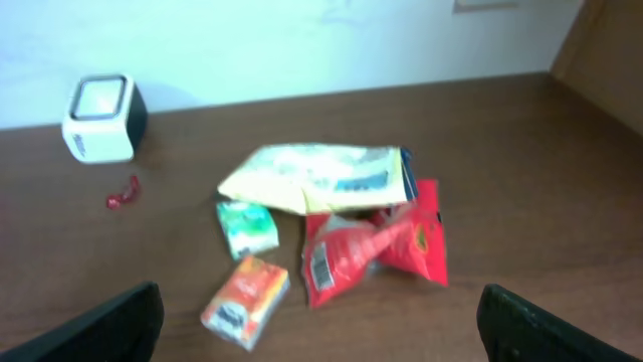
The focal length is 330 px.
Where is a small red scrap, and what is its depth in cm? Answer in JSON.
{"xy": [130, 194], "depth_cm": 44.3}
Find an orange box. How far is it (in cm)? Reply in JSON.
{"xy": [246, 300], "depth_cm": 29.5}
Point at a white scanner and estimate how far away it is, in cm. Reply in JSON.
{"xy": [99, 119], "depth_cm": 47.2}
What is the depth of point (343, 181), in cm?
38.2
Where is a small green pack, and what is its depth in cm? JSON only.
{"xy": [246, 226], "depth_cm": 35.7}
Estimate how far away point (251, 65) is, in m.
0.58
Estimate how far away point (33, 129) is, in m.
0.57
